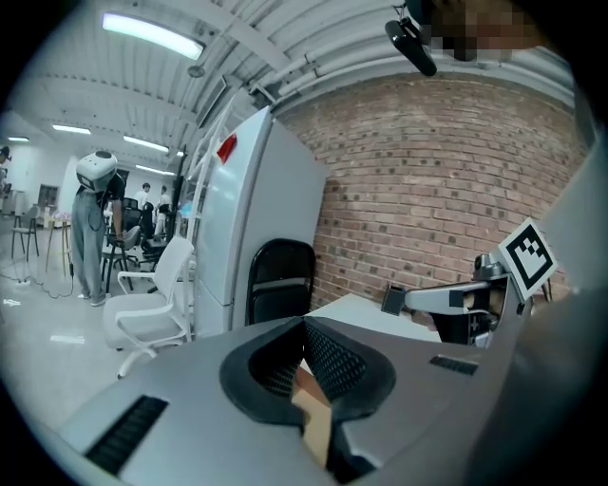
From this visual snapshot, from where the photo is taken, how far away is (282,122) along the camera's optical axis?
143.6 centimetres

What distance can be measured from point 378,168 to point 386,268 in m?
0.60

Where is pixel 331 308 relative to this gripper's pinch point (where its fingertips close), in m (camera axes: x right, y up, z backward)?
(0.109, -0.218, -0.465)

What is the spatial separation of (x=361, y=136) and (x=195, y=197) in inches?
47.47

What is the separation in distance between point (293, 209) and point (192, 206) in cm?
67.7

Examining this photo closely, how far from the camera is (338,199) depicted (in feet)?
3.02

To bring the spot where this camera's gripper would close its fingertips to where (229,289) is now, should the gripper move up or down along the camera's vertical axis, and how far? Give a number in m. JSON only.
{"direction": "down", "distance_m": 0.121}

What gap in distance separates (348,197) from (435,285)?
2.300ft

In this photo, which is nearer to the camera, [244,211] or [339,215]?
[244,211]

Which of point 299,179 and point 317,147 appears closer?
point 299,179

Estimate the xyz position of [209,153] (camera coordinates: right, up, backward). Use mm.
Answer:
(-641, 623, -782)

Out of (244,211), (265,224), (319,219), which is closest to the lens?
(244,211)

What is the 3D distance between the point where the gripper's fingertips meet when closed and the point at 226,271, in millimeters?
484

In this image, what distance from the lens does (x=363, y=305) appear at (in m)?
0.65

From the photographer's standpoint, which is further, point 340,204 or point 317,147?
point 317,147

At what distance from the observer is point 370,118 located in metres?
0.79

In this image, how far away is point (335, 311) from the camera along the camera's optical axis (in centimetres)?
54.4

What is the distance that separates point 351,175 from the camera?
0.88m

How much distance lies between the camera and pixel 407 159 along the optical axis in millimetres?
659

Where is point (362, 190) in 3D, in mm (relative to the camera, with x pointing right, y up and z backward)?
(364, 334, -822)

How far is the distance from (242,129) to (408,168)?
909 millimetres

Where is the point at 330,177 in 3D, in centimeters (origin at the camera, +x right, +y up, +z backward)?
(19.1, 47.8, -97.1)

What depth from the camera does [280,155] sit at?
23.08 inches

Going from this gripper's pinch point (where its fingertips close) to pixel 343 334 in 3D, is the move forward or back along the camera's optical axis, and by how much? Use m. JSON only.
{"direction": "back", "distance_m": 0.032}

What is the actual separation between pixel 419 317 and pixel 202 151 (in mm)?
2504

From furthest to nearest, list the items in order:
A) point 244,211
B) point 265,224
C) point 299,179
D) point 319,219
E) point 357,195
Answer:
point 319,219
point 357,195
point 299,179
point 265,224
point 244,211

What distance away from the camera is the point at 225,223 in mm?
522
